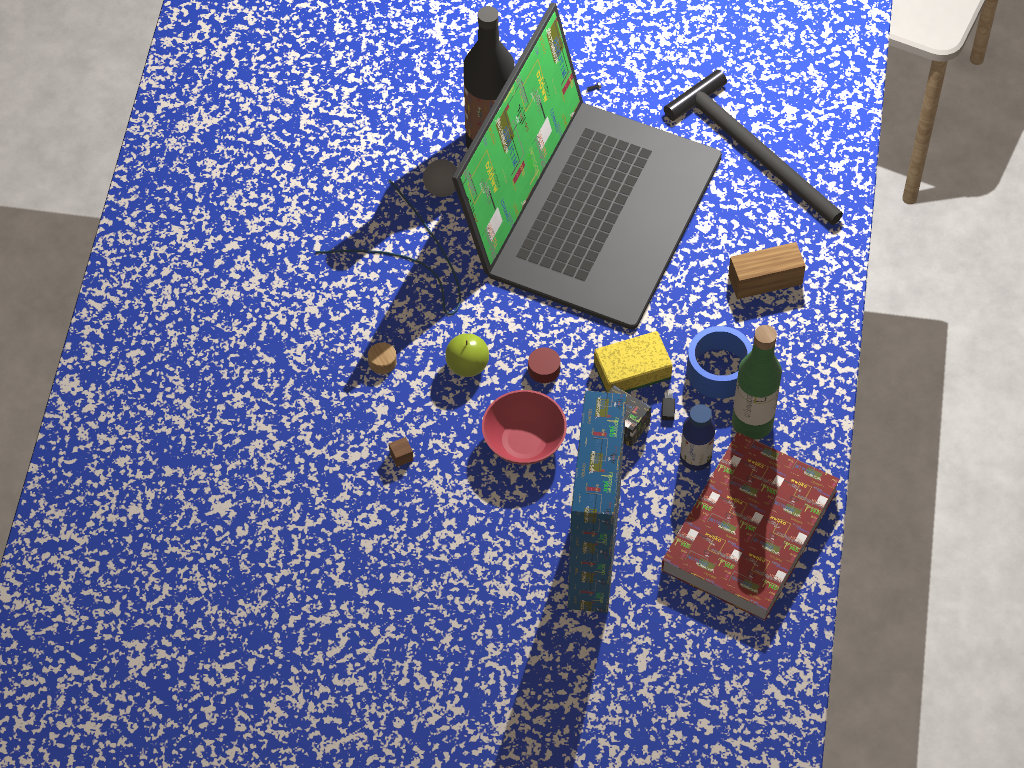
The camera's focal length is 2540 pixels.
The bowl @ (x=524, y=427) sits 3.65 m from the camera.
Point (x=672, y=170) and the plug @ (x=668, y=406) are 0.42 m apart.
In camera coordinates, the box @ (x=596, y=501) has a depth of 3.27 m.
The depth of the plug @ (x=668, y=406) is 3.66 m.
